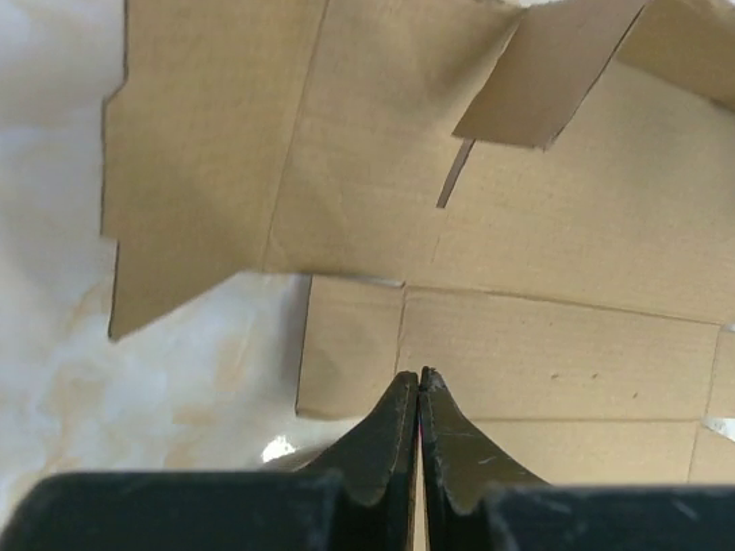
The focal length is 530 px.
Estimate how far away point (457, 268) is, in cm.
18.8
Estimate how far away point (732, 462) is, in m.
0.295
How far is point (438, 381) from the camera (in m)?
0.135
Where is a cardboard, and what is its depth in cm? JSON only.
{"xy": [514, 357], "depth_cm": 21.1}
